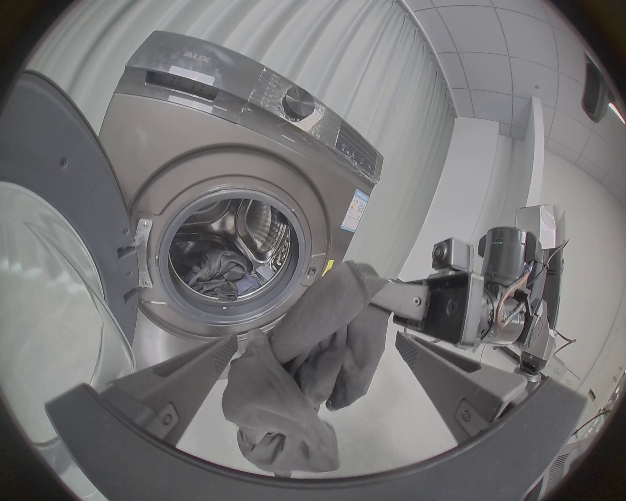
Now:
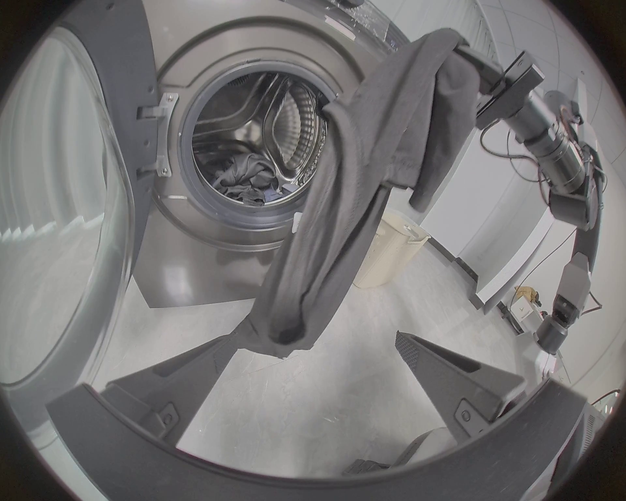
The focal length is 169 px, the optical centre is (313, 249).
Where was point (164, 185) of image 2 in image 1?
[147, 293]
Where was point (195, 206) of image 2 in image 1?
[174, 310]
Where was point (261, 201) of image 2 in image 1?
[234, 296]
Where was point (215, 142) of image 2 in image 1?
[193, 233]
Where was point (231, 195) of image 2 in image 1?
[206, 292]
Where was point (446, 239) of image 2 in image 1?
hidden
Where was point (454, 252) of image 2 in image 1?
hidden
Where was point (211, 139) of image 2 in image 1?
[190, 230]
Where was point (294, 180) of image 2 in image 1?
[267, 262]
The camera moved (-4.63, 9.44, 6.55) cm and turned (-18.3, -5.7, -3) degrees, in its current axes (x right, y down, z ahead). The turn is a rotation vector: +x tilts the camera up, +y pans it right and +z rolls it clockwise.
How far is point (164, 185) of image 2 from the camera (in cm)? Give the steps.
Match in image 1: (147, 293)
Lens distortion: too large to triangulate
Depth by eye ≈ 22.1 cm
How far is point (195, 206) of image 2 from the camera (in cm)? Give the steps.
Match in image 1: (174, 310)
Lens distortion: too large to triangulate
Depth by eye ≈ 27.4 cm
